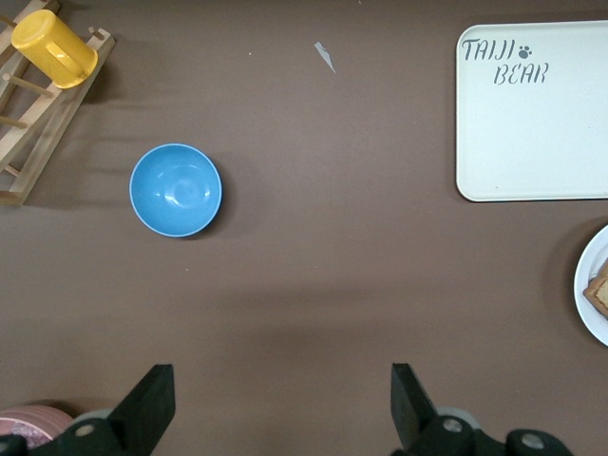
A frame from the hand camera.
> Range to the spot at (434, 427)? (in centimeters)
approx. 10 centimeters
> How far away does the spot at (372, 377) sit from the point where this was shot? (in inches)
approx. 23 inches
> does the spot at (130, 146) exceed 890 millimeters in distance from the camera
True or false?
false
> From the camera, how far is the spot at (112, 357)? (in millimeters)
approx. 597 millimeters
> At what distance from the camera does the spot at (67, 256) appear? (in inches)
approx. 23 inches
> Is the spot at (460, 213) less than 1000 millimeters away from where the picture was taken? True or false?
true
